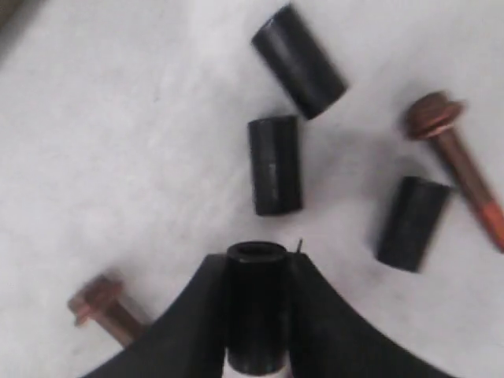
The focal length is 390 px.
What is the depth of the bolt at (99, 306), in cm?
14.9
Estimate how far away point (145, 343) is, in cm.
7.1
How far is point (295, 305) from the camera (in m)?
0.094
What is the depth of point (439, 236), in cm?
17.7
